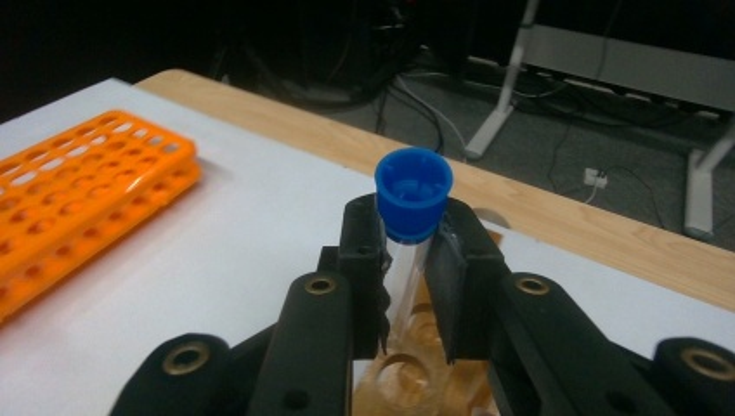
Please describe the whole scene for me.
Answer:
A black gripper is grasping a clear tube with a blue top over a table covered with a white sheet, and a wood-coloured holder with round holes sits below it. An orange rack full of holes lies to the left. Beyond the table's wooden edge there is a dark grey floor with cables and some pale metal legs.
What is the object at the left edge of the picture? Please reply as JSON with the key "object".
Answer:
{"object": "orange test tube rack"}
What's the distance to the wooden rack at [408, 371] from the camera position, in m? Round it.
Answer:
0.22
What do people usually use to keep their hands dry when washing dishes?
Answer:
Rubber gloves
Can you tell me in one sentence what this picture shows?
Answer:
A black robotic gripper holds a clear tube with a blue cap above a table, with an orange rack off to the left.
